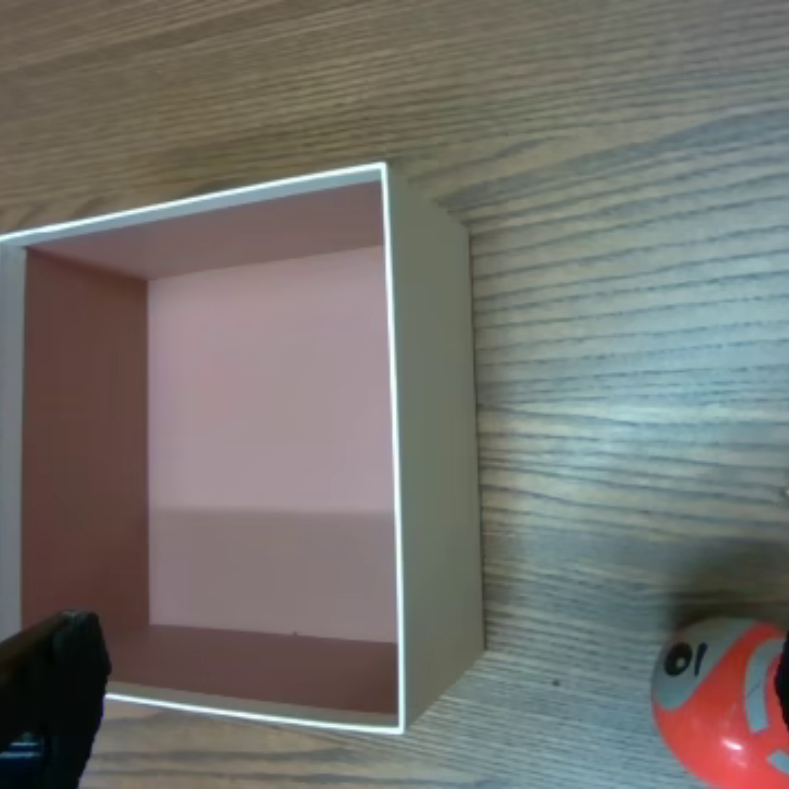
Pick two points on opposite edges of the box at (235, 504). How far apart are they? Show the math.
True size ≈ 19.5 cm
Edges: (235, 189), (235, 715)
Apparent size = 715 - 189 = 526 px
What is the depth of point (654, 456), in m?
0.292
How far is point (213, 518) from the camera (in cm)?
36.7
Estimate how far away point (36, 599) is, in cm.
31.0
